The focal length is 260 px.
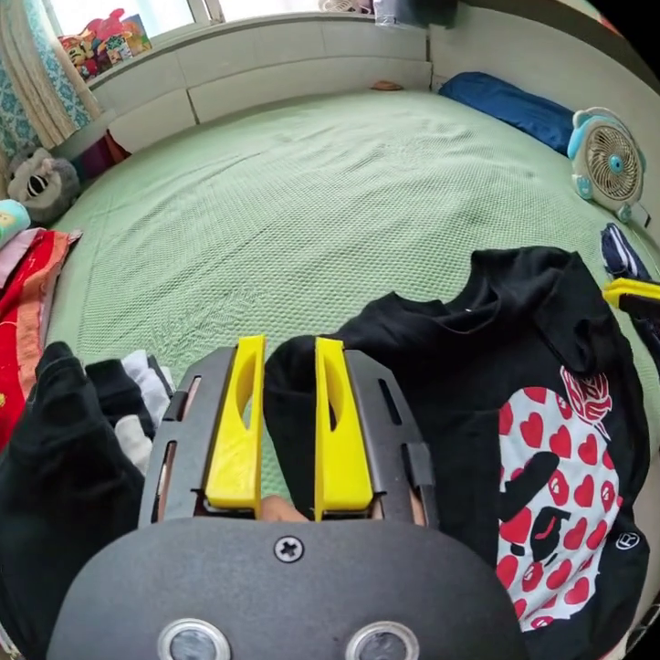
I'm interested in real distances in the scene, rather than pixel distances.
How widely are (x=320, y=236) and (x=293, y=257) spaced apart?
5.5cm

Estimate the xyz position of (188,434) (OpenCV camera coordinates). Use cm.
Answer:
(-4.4, 3.2, 6.8)

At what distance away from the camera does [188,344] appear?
0.280 meters

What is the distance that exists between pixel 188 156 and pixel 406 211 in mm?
738

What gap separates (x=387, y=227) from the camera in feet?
1.208

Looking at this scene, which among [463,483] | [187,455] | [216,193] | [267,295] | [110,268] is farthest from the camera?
[216,193]

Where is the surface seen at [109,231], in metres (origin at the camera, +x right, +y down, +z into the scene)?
(-0.545, -0.270, 0.474)

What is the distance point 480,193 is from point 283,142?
53.1cm

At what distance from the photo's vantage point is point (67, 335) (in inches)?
12.44

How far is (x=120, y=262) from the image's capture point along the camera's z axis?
0.398 metres

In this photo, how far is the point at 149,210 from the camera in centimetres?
48.2

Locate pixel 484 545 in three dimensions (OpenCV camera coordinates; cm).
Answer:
(15.9, 19.9, 16.9)

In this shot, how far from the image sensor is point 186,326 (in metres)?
0.292

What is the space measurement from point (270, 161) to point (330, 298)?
46.6 cm

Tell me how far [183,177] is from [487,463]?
842 mm

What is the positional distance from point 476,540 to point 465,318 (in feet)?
0.733

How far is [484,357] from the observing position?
0.259 metres

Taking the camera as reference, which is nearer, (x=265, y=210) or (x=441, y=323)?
(x=441, y=323)

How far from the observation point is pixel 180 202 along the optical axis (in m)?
0.479

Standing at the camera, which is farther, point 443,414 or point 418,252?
point 418,252

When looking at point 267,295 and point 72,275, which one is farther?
point 72,275

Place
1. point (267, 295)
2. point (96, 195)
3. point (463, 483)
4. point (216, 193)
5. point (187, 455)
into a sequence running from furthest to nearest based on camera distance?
point (96, 195)
point (216, 193)
point (267, 295)
point (463, 483)
point (187, 455)

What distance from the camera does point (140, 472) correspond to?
119 millimetres
